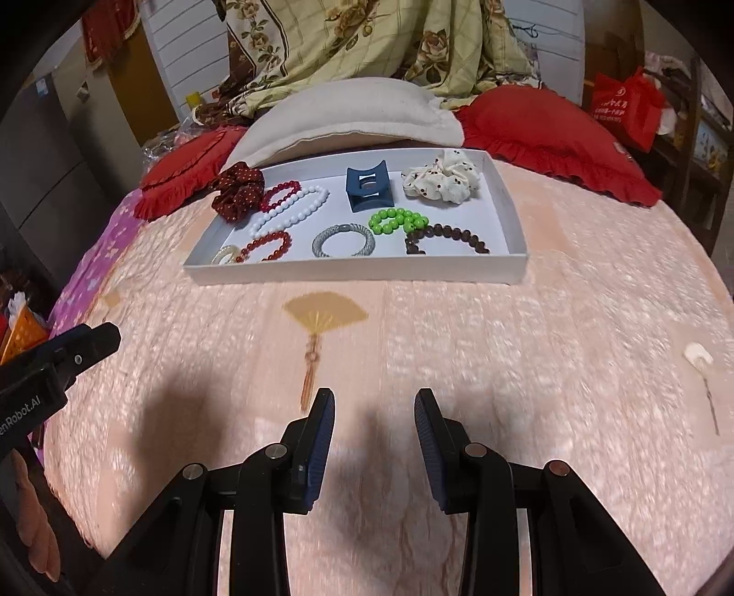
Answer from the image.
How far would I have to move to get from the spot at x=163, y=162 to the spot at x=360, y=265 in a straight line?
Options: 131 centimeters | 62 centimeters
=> 62 centimeters
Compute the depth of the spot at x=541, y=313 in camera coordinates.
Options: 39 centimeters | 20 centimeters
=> 20 centimeters
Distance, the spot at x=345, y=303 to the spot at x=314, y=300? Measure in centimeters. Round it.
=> 3 centimeters
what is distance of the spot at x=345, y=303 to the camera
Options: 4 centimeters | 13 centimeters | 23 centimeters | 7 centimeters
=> 23 centimeters
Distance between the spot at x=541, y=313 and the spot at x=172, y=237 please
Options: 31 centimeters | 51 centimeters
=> 51 centimeters
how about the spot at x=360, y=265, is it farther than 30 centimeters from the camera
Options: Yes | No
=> No
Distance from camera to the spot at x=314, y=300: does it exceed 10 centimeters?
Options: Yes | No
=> Yes
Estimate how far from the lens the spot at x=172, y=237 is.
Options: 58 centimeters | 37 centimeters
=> 37 centimeters
